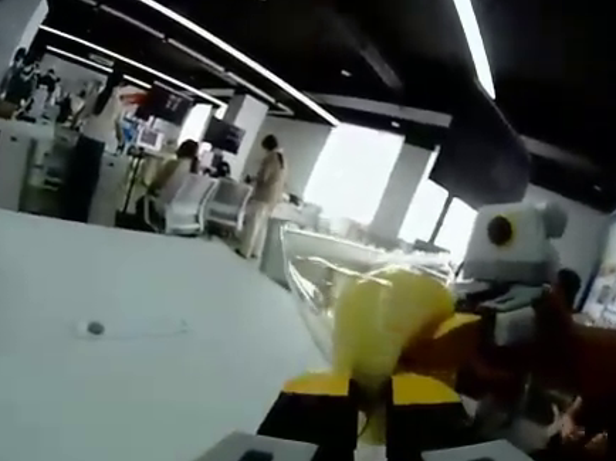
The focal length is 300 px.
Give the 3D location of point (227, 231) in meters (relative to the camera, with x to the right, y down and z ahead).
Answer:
(-0.888, 0.019, 3.234)

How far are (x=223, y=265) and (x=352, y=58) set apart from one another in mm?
3137

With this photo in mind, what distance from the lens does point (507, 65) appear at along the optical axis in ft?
6.162

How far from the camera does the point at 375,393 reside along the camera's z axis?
99 mm

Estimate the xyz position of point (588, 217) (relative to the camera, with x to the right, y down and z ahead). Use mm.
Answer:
(3429, -137, 2518)

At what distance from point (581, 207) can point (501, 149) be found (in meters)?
3.272

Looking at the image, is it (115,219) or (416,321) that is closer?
(416,321)

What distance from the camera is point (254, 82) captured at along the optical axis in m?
5.089

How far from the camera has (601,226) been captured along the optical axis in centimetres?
238.0

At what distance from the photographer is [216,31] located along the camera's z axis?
3354 millimetres

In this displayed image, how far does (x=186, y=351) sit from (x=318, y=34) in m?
3.358

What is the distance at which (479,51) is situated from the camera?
147.4cm

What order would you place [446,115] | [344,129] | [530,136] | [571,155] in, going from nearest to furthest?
[571,155] → [530,136] → [446,115] → [344,129]

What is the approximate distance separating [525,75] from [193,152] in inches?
117.82

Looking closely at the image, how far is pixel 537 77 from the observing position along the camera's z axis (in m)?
1.773

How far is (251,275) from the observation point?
3.509ft
